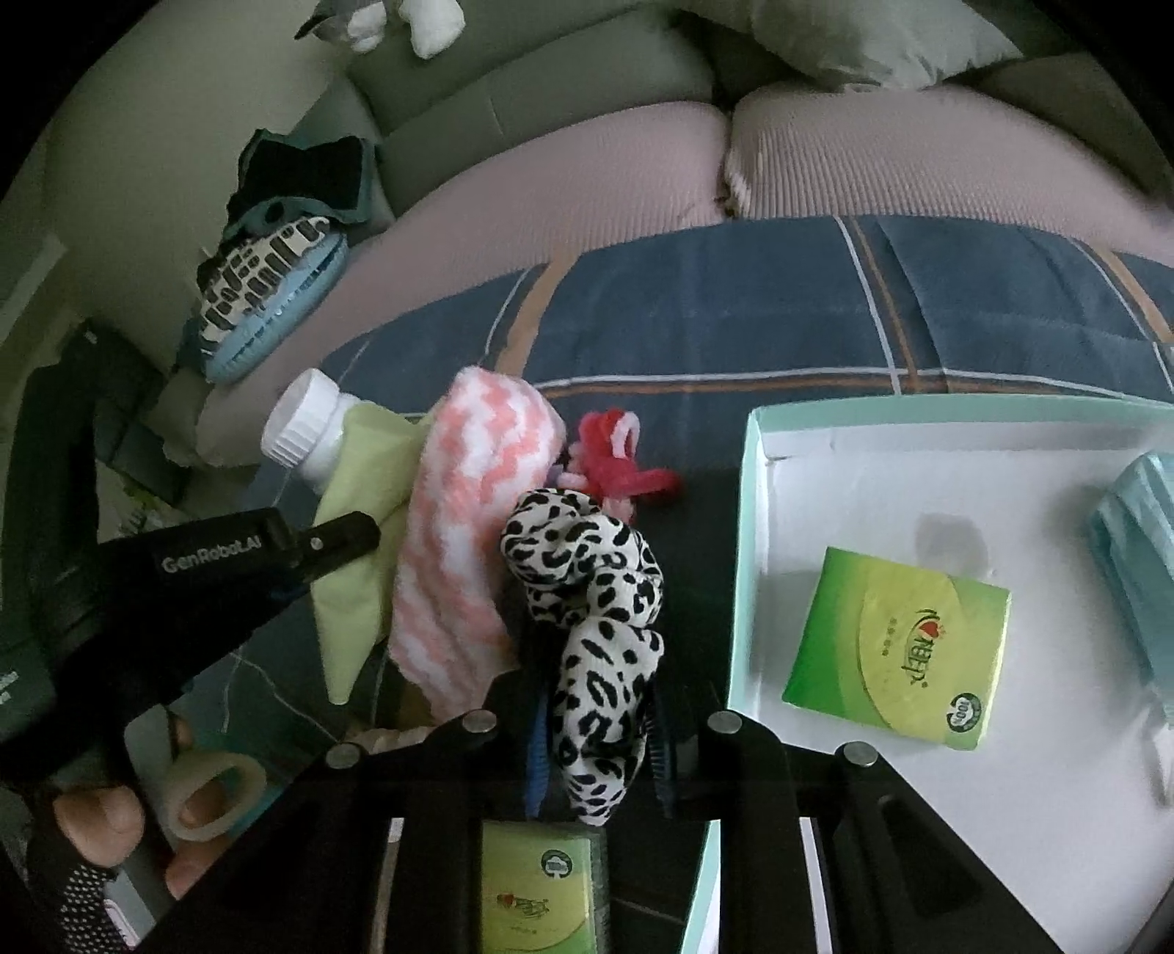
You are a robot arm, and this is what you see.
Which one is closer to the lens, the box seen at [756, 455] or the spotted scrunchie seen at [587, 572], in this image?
the spotted scrunchie
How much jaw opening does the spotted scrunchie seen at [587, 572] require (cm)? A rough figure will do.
3 cm
